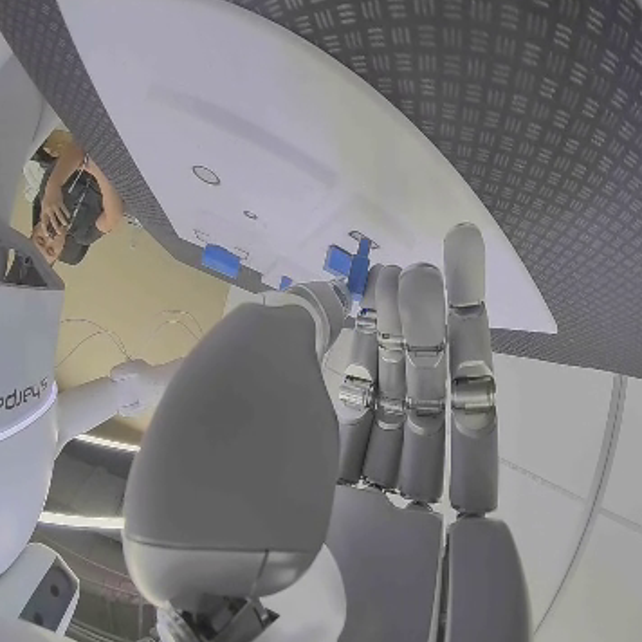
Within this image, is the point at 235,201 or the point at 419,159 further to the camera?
the point at 235,201

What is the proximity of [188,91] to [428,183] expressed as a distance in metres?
0.12

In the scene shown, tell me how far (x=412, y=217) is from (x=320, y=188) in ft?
0.19

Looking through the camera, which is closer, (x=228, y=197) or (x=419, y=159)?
(x=419, y=159)

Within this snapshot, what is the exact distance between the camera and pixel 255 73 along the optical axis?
80 millimetres

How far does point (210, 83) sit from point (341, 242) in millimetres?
137

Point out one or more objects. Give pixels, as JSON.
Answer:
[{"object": "gear", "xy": [354, 260]}]

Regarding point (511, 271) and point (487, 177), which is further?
point (511, 271)

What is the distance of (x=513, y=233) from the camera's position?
113mm

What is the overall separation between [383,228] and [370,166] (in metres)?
0.05

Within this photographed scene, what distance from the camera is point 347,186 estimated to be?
0.441 feet

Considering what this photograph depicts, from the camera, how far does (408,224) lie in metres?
0.15

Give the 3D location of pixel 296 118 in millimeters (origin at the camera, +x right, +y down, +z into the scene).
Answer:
(-11, -75, 99)

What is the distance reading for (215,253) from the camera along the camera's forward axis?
0.35 metres

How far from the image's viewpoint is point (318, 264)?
265mm

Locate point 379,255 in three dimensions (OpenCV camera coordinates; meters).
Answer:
(0.048, -0.043, 0.193)

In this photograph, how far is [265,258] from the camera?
314 mm

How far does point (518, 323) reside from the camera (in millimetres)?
210
